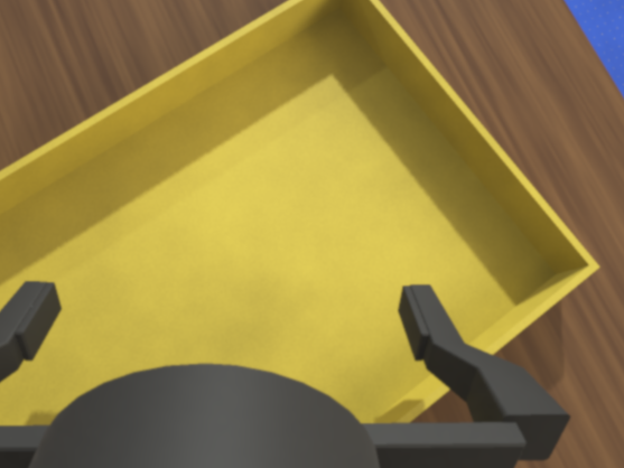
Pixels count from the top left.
If you want to line up with the spot at (x=149, y=312), is it a left or a right move? Left
Tell me the sideways offset of the tray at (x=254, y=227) relative to the end effector. Right by 0.6 centimetres
how far do I still have to push forward to be even with the tray 3.6 centimetres
In this picture, how far from the camera is the spot at (x=586, y=190)? 18.9 centimetres
Determine if the end effector, advanced 3 centimetres along its pointing direction, would still be short of the spot at (x=149, y=312). No
On which side, left or right, of the fingers is the spot at (x=586, y=190)? Right
